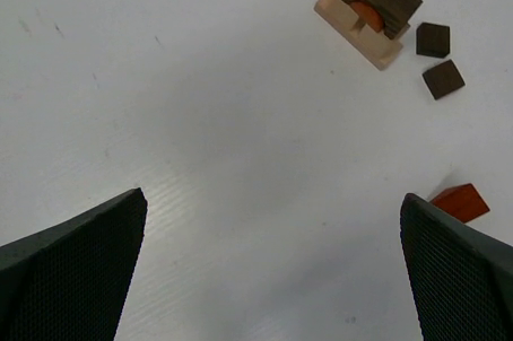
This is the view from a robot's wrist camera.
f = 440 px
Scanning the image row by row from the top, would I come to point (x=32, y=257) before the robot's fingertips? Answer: no
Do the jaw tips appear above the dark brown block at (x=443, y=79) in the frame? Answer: no
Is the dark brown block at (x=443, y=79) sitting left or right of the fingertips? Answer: right
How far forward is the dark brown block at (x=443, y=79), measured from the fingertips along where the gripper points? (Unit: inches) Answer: 9.5 inches
